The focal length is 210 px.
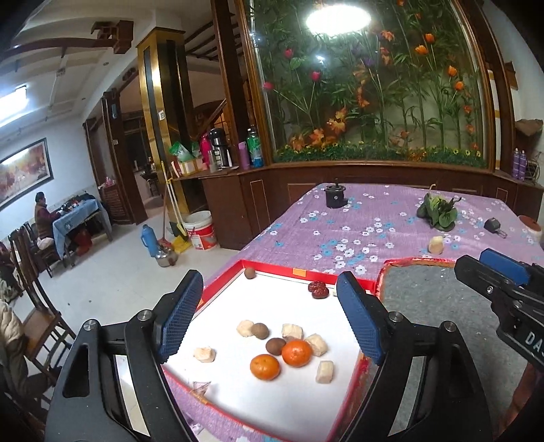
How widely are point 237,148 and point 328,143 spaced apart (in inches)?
28.12

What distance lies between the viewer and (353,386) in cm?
16.5

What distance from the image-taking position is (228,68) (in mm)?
1385

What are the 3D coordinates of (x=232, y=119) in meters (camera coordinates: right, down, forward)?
(-0.299, -0.840, 1.551)

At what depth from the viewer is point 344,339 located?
23.5cm

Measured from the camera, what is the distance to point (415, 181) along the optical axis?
116.2 centimetres

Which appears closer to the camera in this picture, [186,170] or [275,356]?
[275,356]

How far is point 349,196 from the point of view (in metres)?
0.71

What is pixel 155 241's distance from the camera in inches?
77.93

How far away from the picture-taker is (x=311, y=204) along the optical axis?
689 mm

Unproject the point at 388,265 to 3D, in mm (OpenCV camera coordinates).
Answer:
(224, 82, 345)

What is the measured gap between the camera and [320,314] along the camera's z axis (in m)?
0.28

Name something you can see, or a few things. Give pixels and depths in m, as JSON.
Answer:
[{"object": "red-rimmed tray", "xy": [272, 269], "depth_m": 0.387}]

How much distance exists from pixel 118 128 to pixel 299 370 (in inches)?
159.84

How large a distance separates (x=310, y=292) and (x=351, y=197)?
1.540ft

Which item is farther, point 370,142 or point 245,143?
point 245,143

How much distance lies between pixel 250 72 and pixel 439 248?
5.407ft
